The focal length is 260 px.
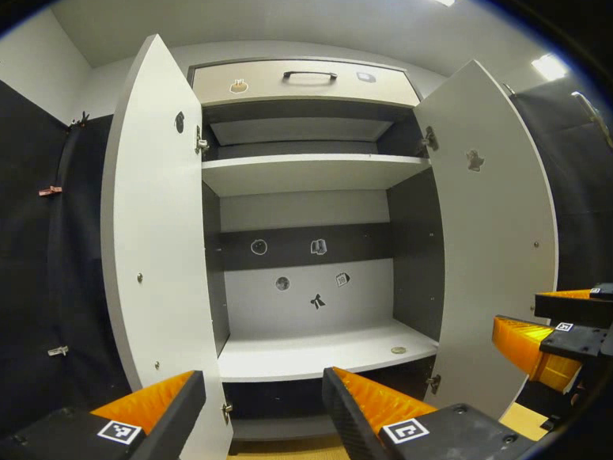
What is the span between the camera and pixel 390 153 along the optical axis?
66.4cm

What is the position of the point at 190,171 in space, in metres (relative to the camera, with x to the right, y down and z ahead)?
(-0.179, -0.110, 0.361)

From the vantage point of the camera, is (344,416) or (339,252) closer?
(344,416)

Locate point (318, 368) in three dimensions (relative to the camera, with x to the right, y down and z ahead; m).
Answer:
(0.033, 0.290, 0.408)

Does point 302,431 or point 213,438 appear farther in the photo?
point 302,431

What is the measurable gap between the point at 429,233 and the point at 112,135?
0.58m

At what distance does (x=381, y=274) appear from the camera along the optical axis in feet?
2.39

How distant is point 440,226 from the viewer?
0.48 m

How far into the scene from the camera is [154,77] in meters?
0.21

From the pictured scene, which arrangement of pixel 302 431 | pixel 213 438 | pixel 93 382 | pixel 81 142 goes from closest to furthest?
pixel 213 438 < pixel 302 431 < pixel 93 382 < pixel 81 142

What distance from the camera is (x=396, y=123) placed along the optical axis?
0.59 metres

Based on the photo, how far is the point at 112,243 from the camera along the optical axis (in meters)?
0.15

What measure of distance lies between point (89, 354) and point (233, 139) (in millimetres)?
1010

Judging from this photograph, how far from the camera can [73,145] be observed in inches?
26.85

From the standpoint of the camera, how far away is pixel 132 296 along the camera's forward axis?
161 millimetres

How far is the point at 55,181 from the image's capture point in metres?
0.61

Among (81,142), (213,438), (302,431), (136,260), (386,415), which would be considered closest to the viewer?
(386,415)

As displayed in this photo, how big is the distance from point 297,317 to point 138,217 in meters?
0.58

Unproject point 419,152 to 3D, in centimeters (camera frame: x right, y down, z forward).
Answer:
(26.4, -20.4, 51.7)

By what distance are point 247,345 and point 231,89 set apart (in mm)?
658

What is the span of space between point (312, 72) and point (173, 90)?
1.098 ft

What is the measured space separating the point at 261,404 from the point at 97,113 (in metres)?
1.47

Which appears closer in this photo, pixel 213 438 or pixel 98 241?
pixel 213 438
